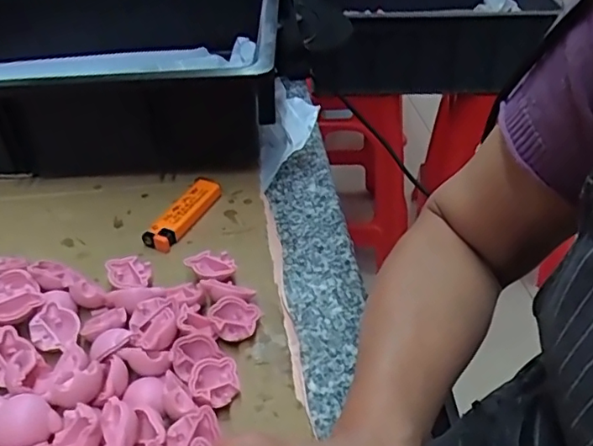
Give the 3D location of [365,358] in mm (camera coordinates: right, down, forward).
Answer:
(38, 75, 315)

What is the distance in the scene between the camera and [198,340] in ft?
1.107

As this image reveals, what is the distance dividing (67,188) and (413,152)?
1350 millimetres

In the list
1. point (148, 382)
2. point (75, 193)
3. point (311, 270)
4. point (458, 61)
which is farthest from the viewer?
point (458, 61)

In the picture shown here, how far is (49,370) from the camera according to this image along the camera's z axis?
33.9 centimetres

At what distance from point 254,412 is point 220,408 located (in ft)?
0.063

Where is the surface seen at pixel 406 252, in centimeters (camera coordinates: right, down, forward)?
(7.2, 1.9, 37.3)

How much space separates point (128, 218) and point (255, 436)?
29.9cm

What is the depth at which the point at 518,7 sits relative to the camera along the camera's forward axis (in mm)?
1487

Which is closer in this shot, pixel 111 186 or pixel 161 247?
pixel 161 247

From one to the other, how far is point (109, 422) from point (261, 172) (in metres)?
0.279

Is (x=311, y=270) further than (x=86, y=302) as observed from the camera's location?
Yes

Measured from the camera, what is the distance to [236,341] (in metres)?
0.361

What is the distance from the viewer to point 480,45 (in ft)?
4.180

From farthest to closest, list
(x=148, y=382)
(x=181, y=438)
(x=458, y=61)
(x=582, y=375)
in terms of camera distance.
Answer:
(x=458, y=61)
(x=148, y=382)
(x=181, y=438)
(x=582, y=375)

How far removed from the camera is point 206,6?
67.2 centimetres

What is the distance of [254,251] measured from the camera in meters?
0.436

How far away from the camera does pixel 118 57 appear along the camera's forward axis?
730 millimetres

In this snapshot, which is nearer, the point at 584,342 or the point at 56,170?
the point at 584,342

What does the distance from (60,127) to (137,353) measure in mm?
246

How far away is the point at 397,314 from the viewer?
0.327 metres

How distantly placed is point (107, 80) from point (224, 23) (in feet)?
1.143

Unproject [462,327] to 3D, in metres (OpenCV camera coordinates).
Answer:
(0.095, 0.060, 0.327)
